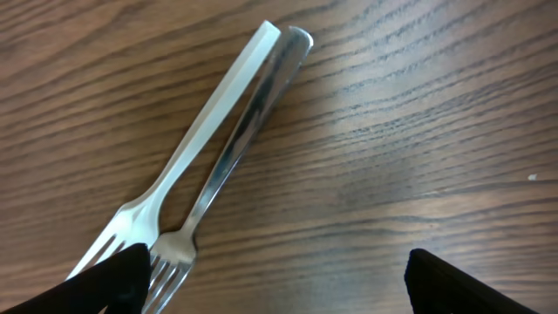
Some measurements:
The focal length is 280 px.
| the metal handle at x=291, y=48 z-depth (centimeters) | 13.0 |
| the metal handle L-R distance from jaws (centimeters) | right by 0.6 |
| the metal fork at x=173, y=249 L/R of the fingertips | left |
| the white fork at x=132, y=227 lateral offset from the gripper axis (centimeters) | left by 8.2 |
| up-down alignment to the metal handle, tool frame (centimeters) | up by 6.0 |
